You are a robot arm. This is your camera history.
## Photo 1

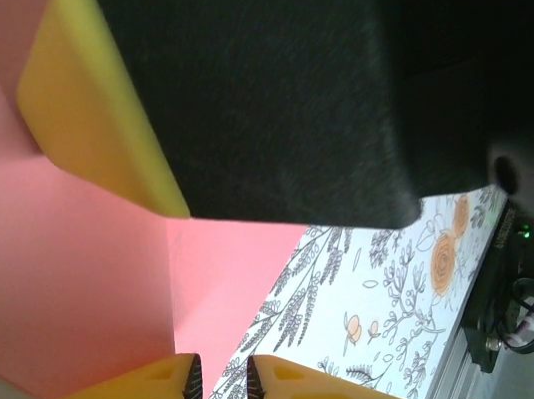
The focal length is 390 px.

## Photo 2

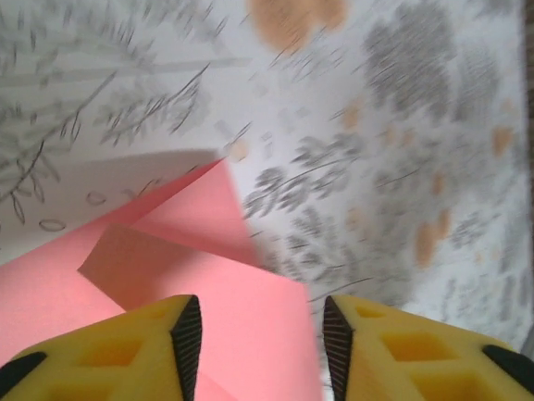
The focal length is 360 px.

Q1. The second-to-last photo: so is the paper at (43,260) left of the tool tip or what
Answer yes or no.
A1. yes

